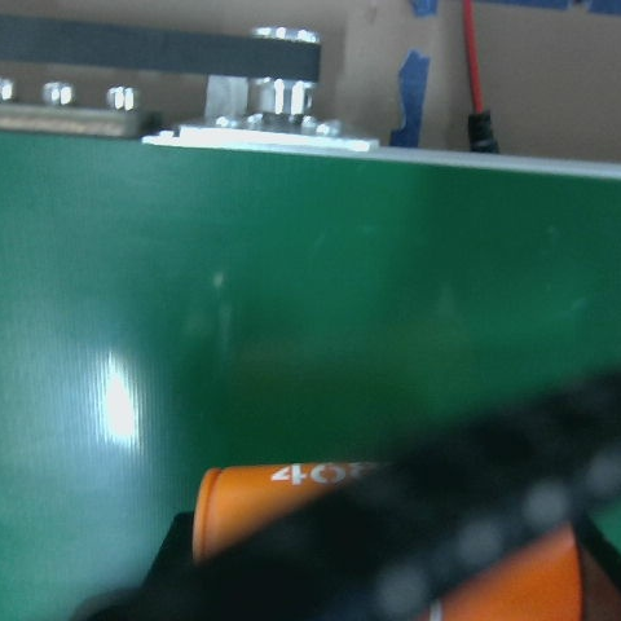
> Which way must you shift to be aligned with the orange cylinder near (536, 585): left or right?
right
